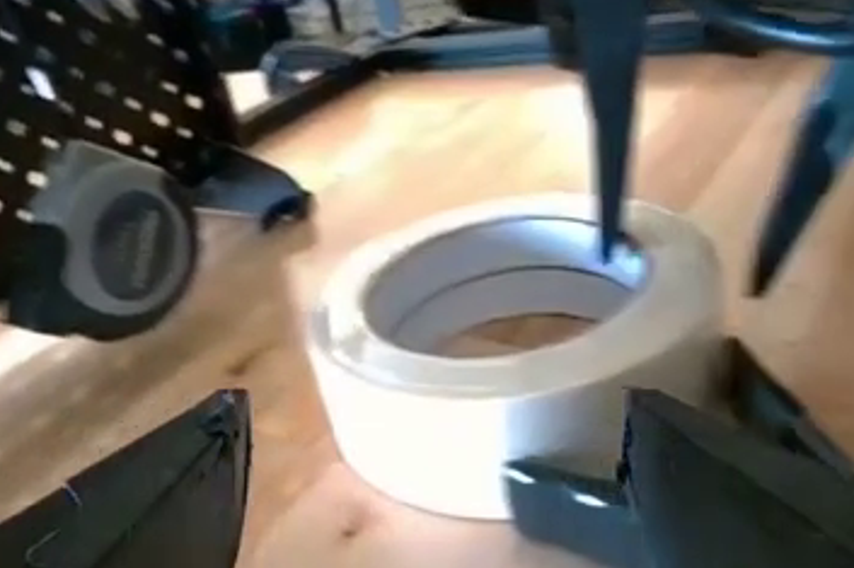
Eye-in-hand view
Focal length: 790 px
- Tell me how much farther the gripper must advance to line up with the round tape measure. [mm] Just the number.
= 156
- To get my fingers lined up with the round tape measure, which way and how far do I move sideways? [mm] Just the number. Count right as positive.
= -104
